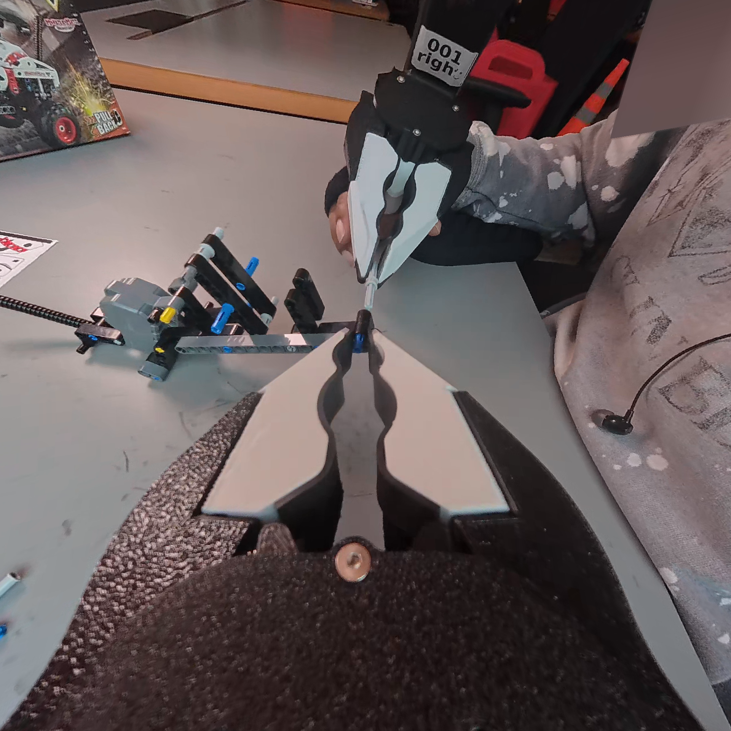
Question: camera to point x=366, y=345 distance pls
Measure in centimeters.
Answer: approx. 15.1 centimeters

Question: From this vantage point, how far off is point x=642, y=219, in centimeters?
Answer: approx. 23.6 centimeters

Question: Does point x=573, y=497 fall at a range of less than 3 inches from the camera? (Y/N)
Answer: N

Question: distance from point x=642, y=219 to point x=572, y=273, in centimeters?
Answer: approx. 18.3 centimeters

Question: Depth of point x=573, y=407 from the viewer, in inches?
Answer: approx. 8.7 inches

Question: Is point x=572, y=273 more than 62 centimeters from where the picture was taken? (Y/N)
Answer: N

